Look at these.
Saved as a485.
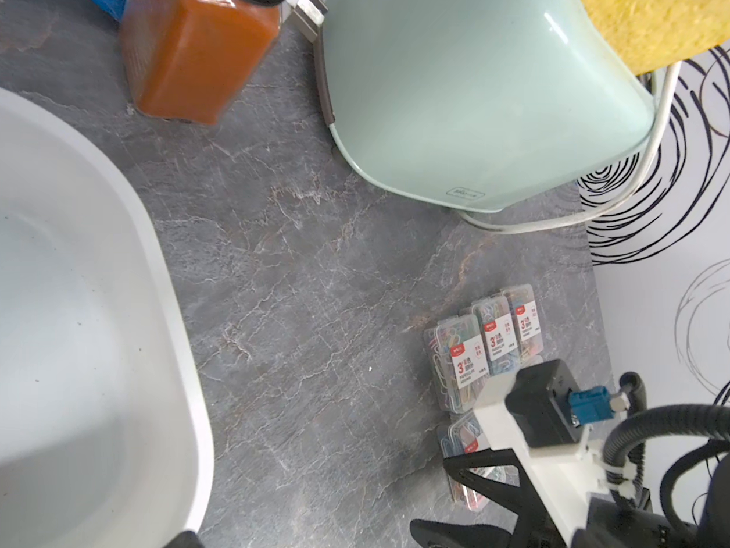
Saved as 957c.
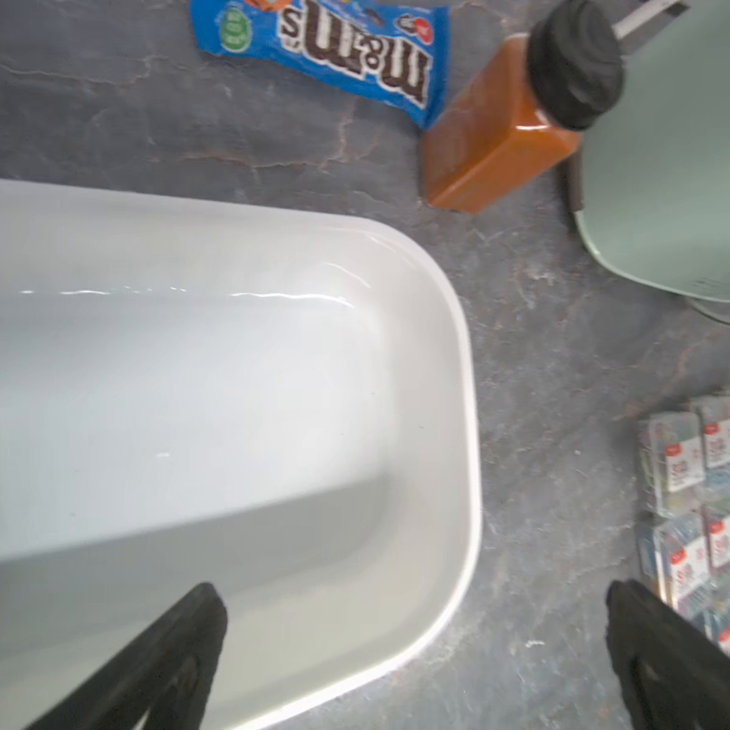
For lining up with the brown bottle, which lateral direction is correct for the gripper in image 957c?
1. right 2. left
1. right
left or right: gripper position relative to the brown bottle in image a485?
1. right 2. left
1. right
